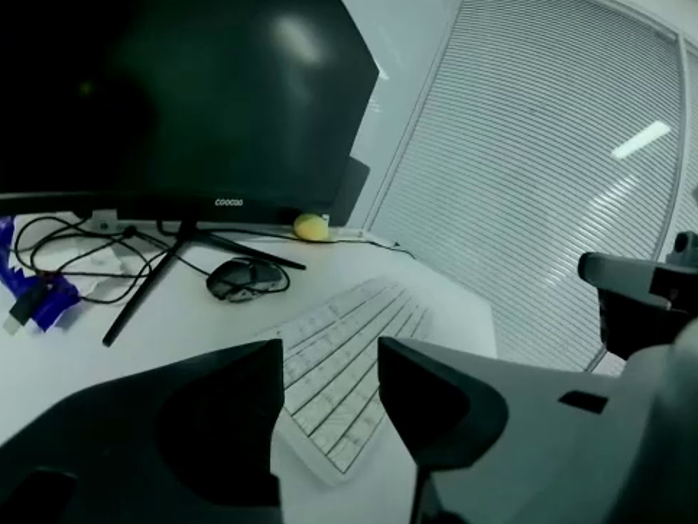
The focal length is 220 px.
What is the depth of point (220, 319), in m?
0.230
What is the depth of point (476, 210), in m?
0.754
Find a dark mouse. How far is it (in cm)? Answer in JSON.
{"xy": [249, 277], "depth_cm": 27.3}
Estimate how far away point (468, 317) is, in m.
0.496
